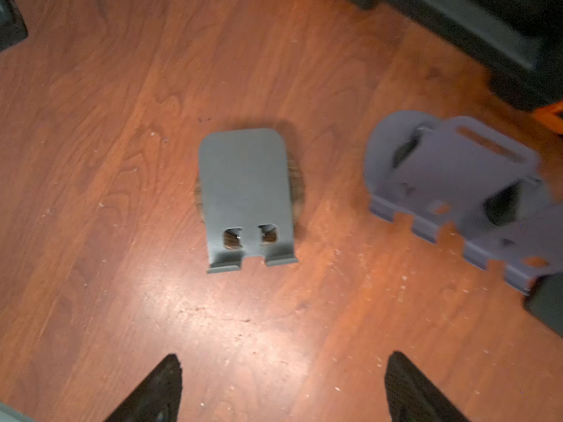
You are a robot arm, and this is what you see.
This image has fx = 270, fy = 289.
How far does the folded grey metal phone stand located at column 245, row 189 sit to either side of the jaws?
left: 3.3 centimeters
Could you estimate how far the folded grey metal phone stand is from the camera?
20.9 centimeters
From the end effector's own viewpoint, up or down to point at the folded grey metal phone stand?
up
